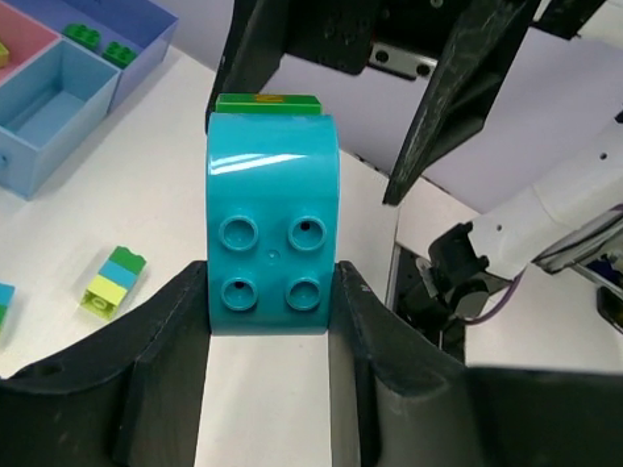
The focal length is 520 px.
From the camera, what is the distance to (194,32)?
2.602ft

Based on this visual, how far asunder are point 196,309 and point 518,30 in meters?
0.159

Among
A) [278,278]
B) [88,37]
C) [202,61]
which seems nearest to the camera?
[278,278]

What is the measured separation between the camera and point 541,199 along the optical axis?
0.516 m

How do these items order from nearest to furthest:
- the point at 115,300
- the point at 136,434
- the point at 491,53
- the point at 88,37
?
the point at 136,434 < the point at 491,53 < the point at 115,300 < the point at 88,37

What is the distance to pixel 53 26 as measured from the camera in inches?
25.44

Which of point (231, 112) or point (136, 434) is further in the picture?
point (231, 112)

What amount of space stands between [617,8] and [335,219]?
0.923 feet

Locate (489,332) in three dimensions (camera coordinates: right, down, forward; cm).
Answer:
(24.7, 13.7, 73.6)

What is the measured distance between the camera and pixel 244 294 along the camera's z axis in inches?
4.98

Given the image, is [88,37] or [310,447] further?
[88,37]

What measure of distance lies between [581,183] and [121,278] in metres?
0.434

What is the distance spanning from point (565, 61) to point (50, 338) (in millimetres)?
723

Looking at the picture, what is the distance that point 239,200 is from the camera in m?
0.119

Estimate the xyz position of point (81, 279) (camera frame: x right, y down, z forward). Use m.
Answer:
(-0.217, 0.044, 0.474)

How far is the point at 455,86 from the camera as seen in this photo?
6.74 inches

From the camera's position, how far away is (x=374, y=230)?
2.437ft

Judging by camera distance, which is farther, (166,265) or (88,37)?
(88,37)

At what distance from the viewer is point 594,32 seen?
1.034 feet

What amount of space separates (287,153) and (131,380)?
6.5cm

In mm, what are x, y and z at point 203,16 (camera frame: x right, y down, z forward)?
(-167, -335, 773)

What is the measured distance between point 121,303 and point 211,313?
0.391 meters

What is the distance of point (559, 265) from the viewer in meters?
0.912
